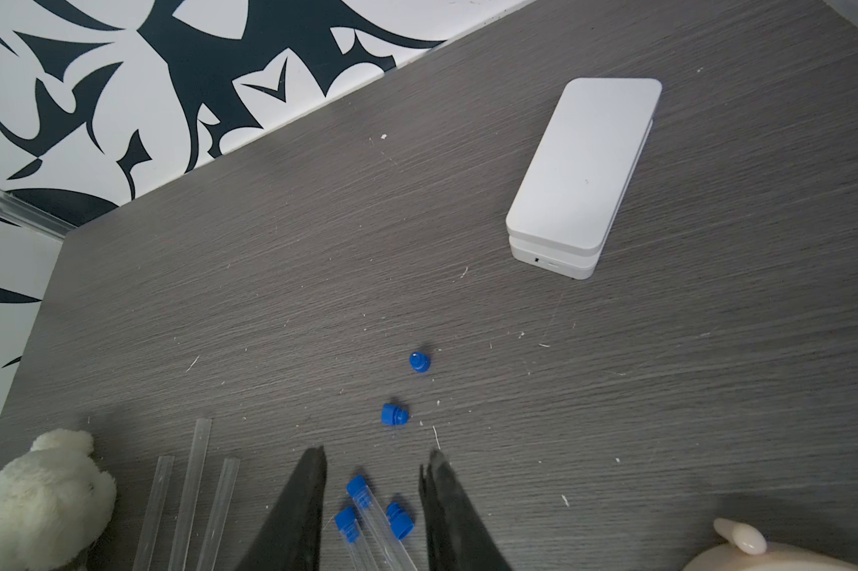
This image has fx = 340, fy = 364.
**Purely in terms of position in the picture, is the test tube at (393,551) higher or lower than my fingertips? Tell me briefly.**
The test tube at (393,551) is lower in the picture.

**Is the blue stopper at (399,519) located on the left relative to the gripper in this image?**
no

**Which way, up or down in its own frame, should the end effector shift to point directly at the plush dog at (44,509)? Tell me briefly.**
The gripper should go down.

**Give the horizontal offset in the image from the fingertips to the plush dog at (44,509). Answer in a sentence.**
I need to move sideways to line up with the plush dog at (44,509), and the move is 31.3 cm to the left.

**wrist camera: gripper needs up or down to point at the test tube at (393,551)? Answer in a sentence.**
From the wrist cam's viewpoint, getting the tool on the test tube at (393,551) means going down.

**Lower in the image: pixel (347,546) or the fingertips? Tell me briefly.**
In the image, pixel (347,546) appears lower than the fingertips.

